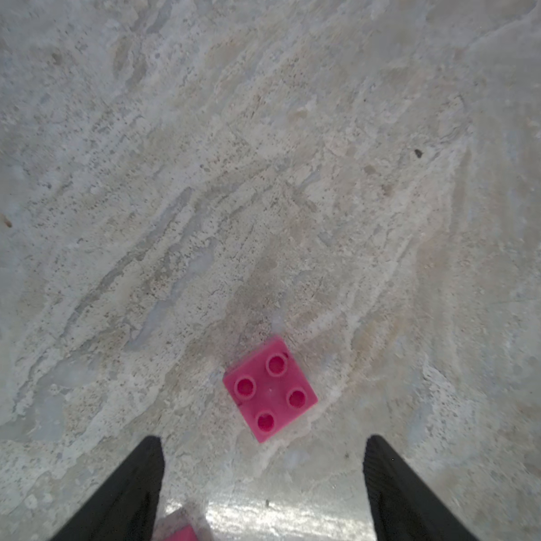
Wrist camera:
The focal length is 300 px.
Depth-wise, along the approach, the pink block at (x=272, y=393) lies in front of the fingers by 3.4 centimetres.
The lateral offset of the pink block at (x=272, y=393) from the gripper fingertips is 0.3 centimetres to the right.
